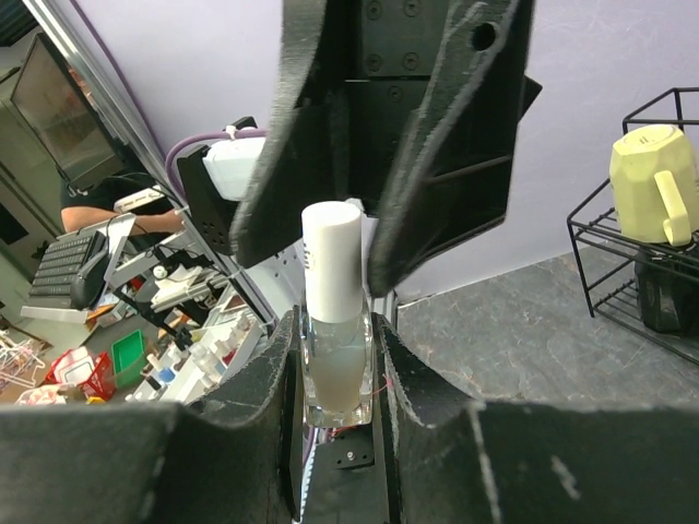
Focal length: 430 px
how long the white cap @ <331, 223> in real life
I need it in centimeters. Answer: 3.3cm
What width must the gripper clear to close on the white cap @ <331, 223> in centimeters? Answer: 1.5cm
